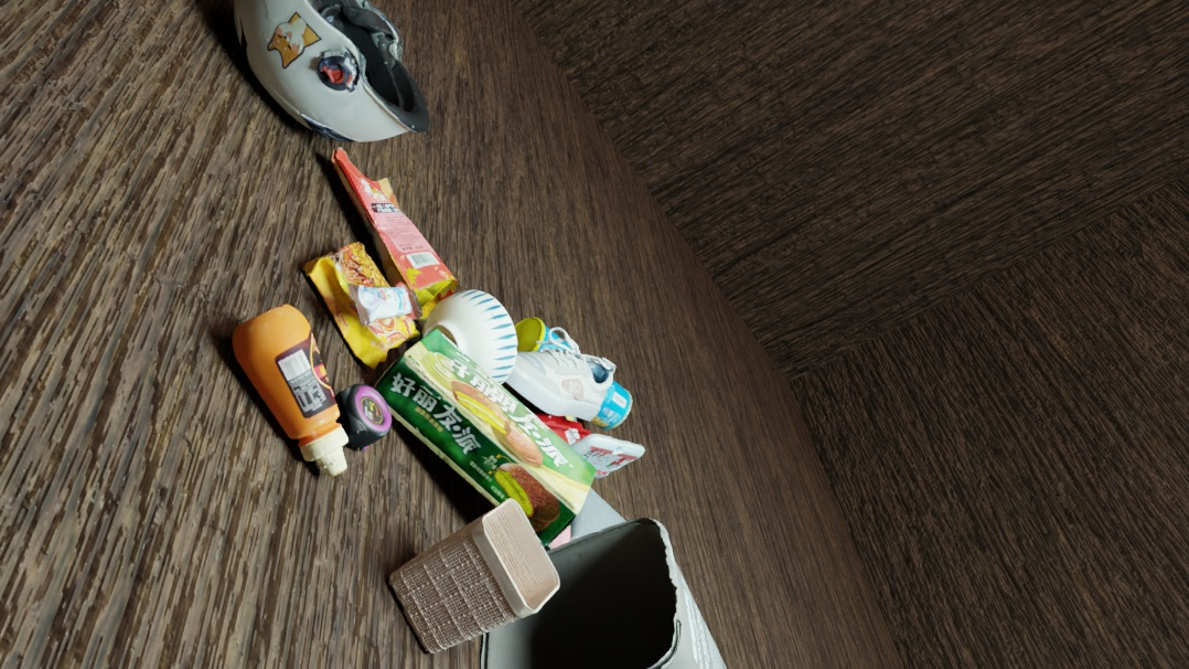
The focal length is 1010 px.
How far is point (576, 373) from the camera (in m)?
1.402
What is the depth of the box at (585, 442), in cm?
133.5
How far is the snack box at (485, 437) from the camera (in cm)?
105.1
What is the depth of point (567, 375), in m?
1.248
